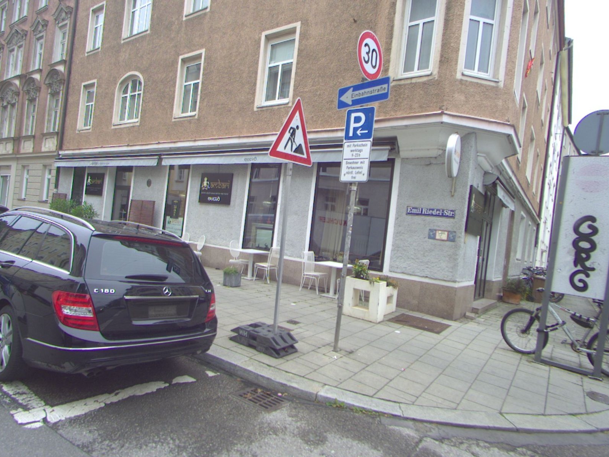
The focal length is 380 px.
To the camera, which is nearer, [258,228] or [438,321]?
[438,321]

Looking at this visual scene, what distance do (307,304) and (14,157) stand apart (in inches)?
857

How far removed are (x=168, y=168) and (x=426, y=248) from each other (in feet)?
30.2

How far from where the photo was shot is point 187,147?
1234 centimetres

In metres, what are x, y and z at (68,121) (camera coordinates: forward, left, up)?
(17.47, 11.19, 4.88)

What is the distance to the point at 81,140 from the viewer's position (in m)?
16.7

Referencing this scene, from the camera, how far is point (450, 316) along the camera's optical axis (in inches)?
298

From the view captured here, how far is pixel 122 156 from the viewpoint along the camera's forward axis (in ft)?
48.1

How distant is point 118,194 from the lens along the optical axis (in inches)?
613

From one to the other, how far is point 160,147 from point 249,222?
188 inches

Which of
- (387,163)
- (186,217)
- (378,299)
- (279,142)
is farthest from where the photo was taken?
(186,217)

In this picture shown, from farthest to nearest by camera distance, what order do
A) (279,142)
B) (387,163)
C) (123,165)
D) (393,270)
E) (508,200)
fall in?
(123,165) > (508,200) > (387,163) > (393,270) > (279,142)

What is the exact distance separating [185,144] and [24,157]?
544 inches

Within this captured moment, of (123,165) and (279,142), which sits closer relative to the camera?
(279,142)

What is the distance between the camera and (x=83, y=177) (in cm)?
1719

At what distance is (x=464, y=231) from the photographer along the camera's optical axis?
7.61 m

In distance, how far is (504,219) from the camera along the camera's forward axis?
11.9 metres

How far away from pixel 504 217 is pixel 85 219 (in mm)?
13870

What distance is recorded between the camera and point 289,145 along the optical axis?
444cm

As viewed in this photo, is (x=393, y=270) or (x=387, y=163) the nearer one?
(x=393, y=270)

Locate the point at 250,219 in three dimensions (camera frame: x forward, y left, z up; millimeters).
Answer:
(11030, 1604, 261)

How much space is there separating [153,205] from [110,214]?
11.1 feet

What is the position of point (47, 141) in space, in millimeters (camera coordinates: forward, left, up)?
(18645, 13074, 4257)
